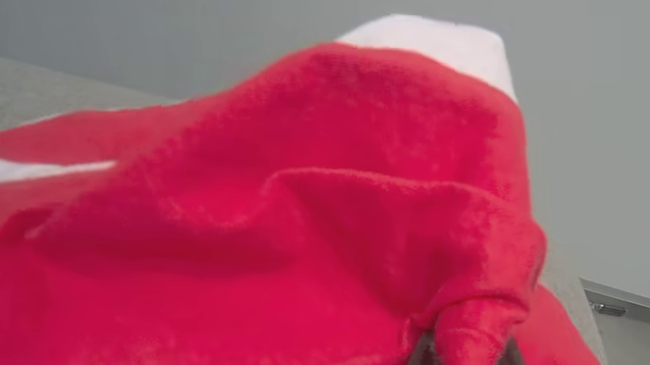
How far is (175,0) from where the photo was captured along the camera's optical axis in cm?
53.0

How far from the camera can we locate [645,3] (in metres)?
0.437

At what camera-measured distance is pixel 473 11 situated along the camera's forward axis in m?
0.477

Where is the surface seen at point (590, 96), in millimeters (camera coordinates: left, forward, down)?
(-270, 502, -95)

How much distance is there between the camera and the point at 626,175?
1.799 feet

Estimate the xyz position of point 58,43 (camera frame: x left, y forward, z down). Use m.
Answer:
(0.244, 0.581, -0.125)

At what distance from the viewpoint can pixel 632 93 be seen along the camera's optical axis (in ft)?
1.602

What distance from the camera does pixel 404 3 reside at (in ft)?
1.595

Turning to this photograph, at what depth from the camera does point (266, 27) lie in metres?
0.529

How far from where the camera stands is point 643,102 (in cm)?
49.3
